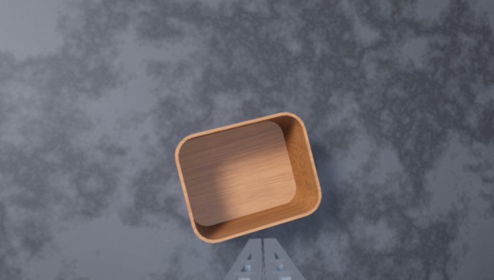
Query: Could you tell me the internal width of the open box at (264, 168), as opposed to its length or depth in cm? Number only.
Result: 6
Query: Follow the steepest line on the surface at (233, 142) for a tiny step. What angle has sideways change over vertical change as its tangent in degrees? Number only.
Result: 90
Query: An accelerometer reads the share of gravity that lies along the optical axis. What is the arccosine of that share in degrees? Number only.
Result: 11
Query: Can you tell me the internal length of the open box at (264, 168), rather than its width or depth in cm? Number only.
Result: 8
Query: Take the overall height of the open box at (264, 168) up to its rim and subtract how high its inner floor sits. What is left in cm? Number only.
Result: 4
